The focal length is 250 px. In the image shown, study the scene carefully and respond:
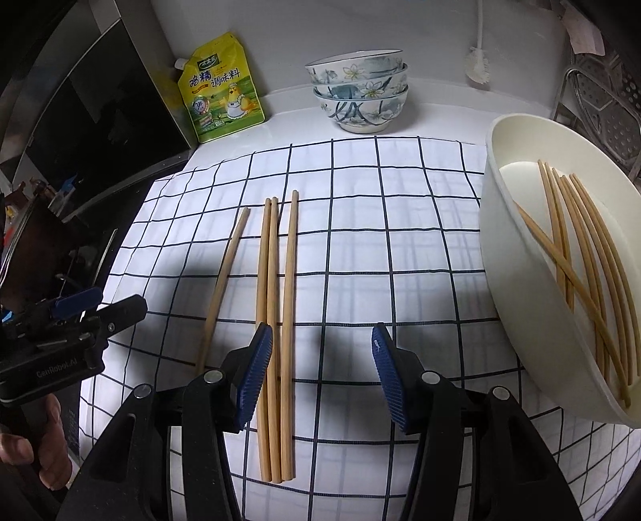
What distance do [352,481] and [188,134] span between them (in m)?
0.49

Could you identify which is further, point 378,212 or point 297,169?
point 297,169

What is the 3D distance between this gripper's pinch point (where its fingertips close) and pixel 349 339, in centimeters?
3.5

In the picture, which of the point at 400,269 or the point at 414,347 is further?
the point at 400,269

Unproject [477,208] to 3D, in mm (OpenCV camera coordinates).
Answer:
(145, -60, 190)

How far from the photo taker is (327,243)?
0.20 m

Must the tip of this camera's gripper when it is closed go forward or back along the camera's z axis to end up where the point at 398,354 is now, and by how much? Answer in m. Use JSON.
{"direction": "back", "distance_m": 0.039}

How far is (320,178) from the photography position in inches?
9.20

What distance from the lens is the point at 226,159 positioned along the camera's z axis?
27.7 cm

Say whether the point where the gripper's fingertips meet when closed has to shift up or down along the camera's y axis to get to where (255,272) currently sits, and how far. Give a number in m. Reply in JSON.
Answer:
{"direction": "up", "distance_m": 0.037}

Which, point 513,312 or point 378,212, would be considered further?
point 378,212

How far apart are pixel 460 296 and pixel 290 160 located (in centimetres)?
21.4

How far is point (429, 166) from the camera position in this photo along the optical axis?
0.22 metres

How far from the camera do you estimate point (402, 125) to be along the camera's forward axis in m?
0.28

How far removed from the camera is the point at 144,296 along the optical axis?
20.6 cm

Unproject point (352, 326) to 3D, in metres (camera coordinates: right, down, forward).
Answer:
(0.021, 0.036, 0.162)

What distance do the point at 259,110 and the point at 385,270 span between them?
1.088 ft

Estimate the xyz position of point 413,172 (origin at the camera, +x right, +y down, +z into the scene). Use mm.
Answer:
(92, -100, 220)

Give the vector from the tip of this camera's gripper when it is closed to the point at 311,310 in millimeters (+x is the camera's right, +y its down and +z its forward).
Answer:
(-8, -10, 43)

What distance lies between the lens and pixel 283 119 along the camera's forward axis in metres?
0.33

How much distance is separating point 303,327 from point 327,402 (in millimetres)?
54

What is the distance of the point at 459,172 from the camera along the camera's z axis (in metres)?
0.21

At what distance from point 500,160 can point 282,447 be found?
0.29 metres

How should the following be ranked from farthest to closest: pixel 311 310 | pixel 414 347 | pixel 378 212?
1. pixel 378 212
2. pixel 311 310
3. pixel 414 347

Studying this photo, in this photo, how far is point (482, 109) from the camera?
28.6 cm

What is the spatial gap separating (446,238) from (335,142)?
156 millimetres

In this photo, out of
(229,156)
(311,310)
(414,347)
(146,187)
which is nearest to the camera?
(414,347)
